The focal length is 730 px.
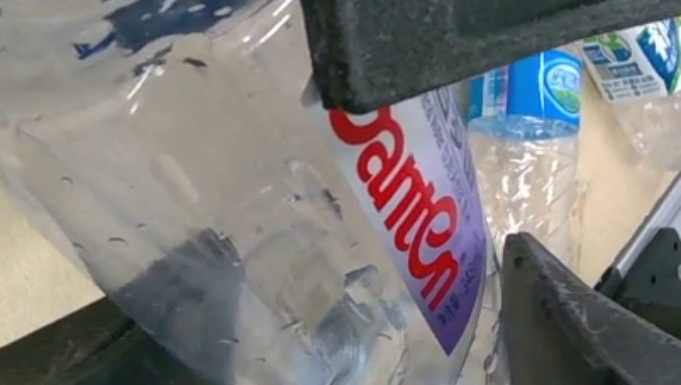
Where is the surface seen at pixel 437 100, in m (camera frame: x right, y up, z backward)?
(0.012, 0.011, -0.087)

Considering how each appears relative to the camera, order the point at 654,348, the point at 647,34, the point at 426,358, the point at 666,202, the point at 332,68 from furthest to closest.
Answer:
the point at 666,202 > the point at 647,34 > the point at 426,358 > the point at 654,348 > the point at 332,68

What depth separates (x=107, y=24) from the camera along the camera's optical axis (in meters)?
0.07

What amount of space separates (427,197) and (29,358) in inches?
1.94

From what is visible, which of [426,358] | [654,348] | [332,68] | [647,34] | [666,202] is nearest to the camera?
[332,68]

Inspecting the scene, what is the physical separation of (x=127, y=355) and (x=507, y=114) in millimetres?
323

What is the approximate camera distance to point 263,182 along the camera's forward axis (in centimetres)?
7.6

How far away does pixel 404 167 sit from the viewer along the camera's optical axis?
83mm

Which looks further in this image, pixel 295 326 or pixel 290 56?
pixel 295 326

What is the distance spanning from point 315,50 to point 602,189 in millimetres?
480

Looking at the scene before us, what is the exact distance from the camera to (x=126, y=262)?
0.08 meters

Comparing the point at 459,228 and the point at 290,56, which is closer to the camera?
the point at 290,56

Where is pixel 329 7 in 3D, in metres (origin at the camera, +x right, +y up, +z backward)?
(-0.001, 0.016, -0.061)

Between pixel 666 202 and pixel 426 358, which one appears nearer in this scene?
pixel 426 358

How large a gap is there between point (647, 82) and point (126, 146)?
45.5cm

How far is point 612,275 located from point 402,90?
479 millimetres

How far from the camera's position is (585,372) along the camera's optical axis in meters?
0.08

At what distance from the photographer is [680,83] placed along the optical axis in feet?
1.50

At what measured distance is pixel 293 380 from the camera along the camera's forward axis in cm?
10.0

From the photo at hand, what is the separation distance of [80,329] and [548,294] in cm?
6.4

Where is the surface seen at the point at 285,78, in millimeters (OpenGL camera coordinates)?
(-5, 11, -69)

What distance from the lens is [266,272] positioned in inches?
3.30

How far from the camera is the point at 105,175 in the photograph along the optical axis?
7.3 centimetres
